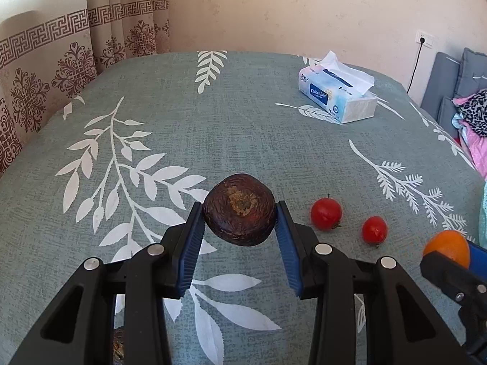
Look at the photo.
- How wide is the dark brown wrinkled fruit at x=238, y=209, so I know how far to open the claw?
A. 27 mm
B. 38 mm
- B.
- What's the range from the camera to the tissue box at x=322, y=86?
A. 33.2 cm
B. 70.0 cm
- A.
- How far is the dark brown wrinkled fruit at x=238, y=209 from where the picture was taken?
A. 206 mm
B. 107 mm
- B.
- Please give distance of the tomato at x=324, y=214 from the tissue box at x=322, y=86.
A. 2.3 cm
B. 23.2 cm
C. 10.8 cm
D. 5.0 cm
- B.
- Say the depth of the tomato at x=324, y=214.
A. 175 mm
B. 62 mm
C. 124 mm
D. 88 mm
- A.
